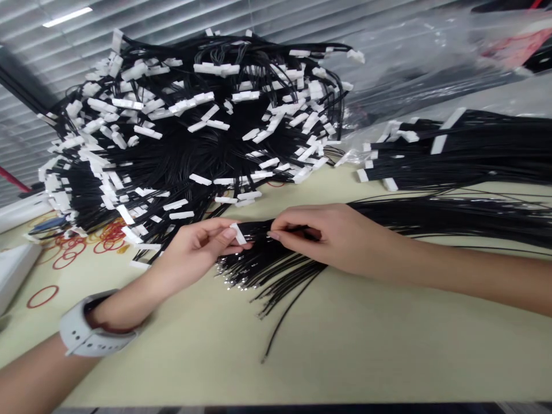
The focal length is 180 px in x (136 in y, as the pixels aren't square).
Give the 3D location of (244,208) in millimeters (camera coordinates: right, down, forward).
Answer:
(-50, 3, 279)

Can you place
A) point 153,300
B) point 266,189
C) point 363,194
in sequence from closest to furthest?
point 153,300, point 363,194, point 266,189

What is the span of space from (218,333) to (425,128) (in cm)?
41.9

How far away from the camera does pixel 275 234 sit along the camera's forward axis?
0.186m

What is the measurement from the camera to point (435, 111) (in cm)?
35.8

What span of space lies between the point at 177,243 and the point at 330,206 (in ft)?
0.481

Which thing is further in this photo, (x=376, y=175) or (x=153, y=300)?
(x=376, y=175)

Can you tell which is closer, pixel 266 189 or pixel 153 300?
pixel 153 300

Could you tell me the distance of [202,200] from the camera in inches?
9.96

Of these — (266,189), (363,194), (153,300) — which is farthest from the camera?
(266,189)

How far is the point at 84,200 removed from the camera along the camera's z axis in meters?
0.268

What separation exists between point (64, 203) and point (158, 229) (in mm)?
221

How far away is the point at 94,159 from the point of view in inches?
6.54

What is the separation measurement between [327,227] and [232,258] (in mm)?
120

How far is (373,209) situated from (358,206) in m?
0.015

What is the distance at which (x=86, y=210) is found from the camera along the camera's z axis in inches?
10.64

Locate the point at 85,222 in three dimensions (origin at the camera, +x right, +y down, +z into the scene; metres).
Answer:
(-0.361, 0.041, 0.271)

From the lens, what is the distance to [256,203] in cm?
28.7

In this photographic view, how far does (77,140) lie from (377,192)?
1.288 feet

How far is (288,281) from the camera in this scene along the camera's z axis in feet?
0.611

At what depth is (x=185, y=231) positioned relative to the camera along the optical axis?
164 millimetres

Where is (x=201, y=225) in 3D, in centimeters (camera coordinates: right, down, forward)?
(-7.6, 2.6, 17.4)
